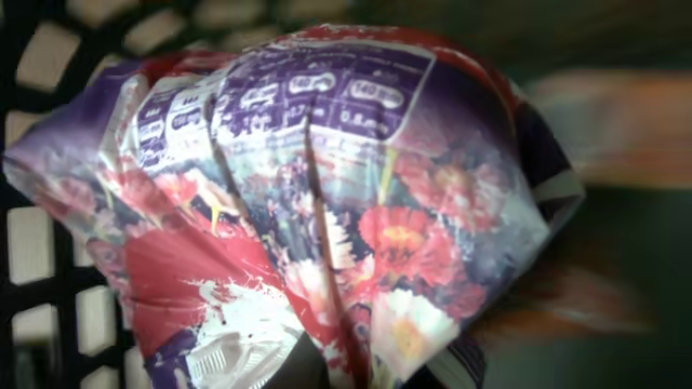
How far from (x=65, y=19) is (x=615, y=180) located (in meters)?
0.25

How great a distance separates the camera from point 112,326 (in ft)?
0.49

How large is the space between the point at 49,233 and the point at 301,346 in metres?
0.12

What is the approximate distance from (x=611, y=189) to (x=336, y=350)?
0.19 metres

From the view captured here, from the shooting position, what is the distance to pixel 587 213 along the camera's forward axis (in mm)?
185

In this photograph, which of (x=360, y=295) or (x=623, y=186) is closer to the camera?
(x=360, y=295)

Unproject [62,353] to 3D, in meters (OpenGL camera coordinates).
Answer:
(-0.108, -0.060, -0.131)

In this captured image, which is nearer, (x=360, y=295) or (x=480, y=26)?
(x=360, y=295)

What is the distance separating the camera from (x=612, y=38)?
6.40 inches

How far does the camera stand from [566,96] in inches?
6.94

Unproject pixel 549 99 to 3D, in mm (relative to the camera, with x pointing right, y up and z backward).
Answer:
(102, 48, -177)

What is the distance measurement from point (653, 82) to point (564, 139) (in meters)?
0.05

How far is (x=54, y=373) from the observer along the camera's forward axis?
129 mm

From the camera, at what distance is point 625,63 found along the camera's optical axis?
0.569ft

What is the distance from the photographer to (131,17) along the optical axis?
0.13 metres

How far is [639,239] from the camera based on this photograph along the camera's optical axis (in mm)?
187

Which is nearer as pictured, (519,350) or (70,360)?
(70,360)
